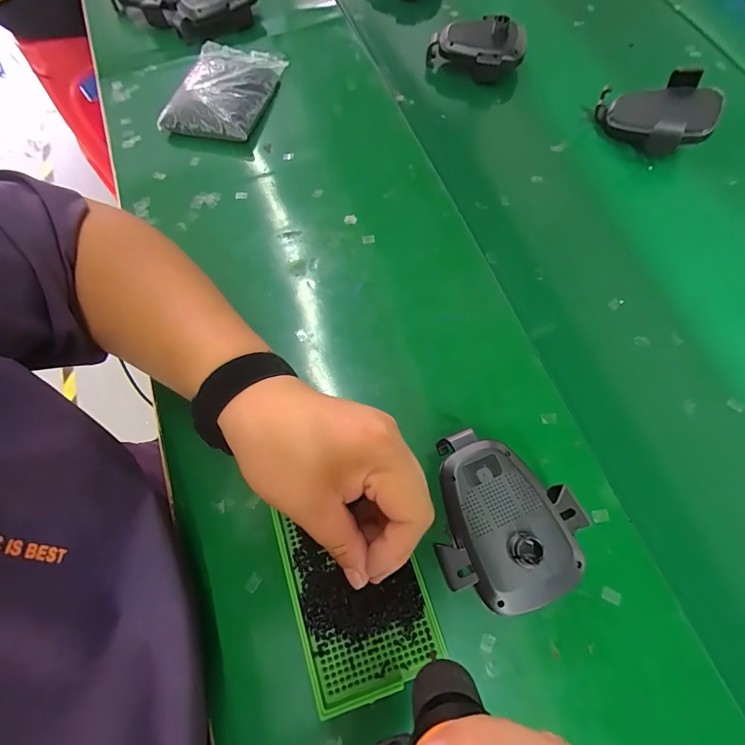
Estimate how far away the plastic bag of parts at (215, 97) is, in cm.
46.3
